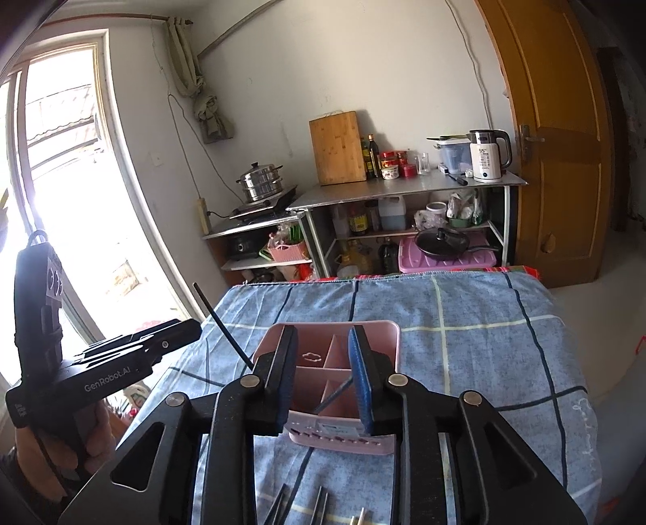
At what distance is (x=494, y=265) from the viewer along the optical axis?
3.665 feet

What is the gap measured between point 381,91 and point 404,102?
150 millimetres

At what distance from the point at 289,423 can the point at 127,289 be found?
4266mm

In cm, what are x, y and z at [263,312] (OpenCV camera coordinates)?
(-13.2, 9.4, 55.4)

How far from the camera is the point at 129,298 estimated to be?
296.8cm

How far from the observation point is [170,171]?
47.75 inches

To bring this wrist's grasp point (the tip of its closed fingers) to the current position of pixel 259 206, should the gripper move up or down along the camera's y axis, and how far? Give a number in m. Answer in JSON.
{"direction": "up", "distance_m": 0.394}

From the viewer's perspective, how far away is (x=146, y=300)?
265.9 centimetres

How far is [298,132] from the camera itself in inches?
56.58

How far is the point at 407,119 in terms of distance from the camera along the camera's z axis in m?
1.20

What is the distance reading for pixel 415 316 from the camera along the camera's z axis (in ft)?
1.36

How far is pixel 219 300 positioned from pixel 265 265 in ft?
1.53

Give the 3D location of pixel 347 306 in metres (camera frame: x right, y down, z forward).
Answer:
(0.051, 0.069, 0.487)

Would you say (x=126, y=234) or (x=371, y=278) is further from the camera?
(x=126, y=234)

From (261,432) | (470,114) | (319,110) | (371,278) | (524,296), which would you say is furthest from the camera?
(319,110)

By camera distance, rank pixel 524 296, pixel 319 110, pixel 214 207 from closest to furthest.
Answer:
pixel 524 296 < pixel 319 110 < pixel 214 207

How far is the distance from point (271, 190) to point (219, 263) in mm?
620

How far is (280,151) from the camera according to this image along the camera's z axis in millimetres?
1537

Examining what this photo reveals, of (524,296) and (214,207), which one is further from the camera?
(214,207)

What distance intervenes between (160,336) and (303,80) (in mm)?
1653

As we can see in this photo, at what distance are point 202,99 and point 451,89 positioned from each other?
1.62m

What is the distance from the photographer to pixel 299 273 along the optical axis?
172.3 centimetres

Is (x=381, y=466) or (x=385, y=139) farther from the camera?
(x=385, y=139)

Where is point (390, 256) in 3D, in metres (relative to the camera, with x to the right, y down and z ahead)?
(0.445, -0.095, 1.567)

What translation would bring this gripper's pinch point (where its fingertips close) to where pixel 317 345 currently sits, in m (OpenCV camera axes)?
(-0.006, 0.049, 0.150)

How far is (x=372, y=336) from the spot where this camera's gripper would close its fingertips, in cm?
13.8

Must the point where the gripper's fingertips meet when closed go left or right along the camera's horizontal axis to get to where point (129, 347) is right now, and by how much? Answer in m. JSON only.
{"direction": "left", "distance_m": 0.121}
